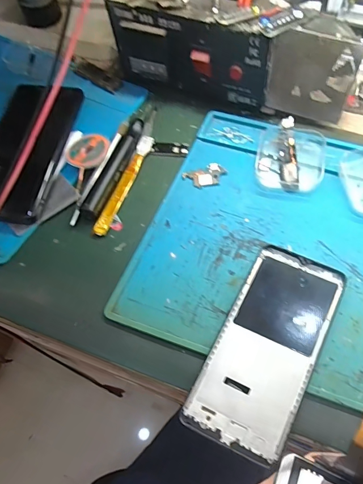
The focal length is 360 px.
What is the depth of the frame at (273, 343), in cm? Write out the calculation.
Edge pixels: (302, 259), (226, 445)
Actual span across the line of sight ≈ 15.4 cm
Span in the image = √((302 − 226)² + (445 − 259)²) = 201 px
Depth = focal length × actual span / span in the image = 360 × 15.4 / 201 = 27.6 cm
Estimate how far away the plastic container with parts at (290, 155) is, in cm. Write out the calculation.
Edge pixels: (290, 116), (290, 192)
Actual span across the line of sight ≈ 7.2 cm
Span in the image = 192 − 116 = 76 px
Depth = focal length × actual span / span in the image = 360 × 7.2 / 76 = 34.1 cm
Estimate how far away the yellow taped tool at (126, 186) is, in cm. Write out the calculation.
Edge pixels: (150, 136), (96, 236)
Actual span across the line of sight ≈ 10.9 cm
Span in the image = √((150 − 96)² + (236 − 136)²) = 114 px
Depth = focal length × actual span / span in the image = 360 × 10.9 / 114 = 34.4 cm
